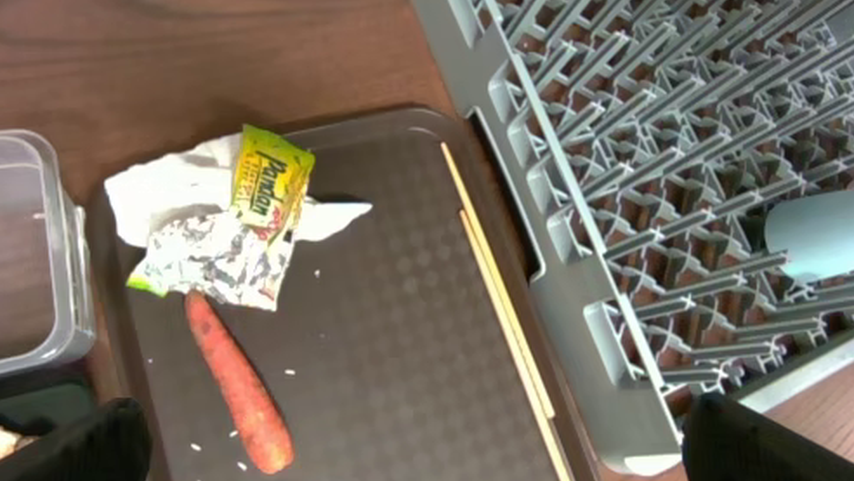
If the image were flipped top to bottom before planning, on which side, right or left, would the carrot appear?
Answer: Left
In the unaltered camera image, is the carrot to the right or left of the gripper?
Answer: Left
